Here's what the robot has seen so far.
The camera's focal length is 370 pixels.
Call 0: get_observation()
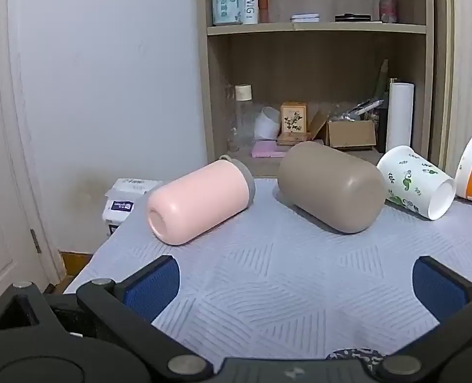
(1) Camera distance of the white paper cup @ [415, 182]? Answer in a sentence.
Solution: It's roughly 0.359 m from the lens.
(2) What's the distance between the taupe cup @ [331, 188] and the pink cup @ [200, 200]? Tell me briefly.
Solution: Close to 0.129 m.
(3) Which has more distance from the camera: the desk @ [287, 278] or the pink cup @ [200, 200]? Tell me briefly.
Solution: Farther: the pink cup
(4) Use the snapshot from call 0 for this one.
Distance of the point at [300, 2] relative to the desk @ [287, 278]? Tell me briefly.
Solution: About 0.851 m.
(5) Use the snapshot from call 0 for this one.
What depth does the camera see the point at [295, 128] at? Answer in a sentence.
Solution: The depth is 0.941 m.
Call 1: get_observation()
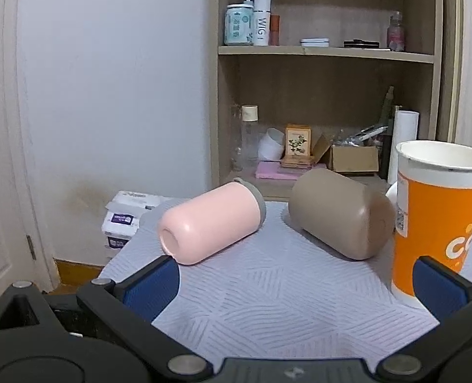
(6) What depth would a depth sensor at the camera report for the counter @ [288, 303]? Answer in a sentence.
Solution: It's 0.307 m away.
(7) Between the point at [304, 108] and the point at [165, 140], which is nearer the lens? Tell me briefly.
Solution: Closer: the point at [304, 108]
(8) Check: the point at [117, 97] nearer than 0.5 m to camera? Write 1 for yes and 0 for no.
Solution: 0
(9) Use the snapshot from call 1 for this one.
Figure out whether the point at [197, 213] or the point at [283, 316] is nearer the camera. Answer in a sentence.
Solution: It's the point at [283, 316].
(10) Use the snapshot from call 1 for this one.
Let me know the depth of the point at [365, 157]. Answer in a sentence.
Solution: The camera is 0.858 m from the point at [365, 157].
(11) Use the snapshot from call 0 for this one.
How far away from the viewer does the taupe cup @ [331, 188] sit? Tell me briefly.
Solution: About 0.341 m.
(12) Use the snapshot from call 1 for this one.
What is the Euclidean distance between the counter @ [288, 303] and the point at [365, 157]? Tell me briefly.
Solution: About 0.641 m, straight-line.
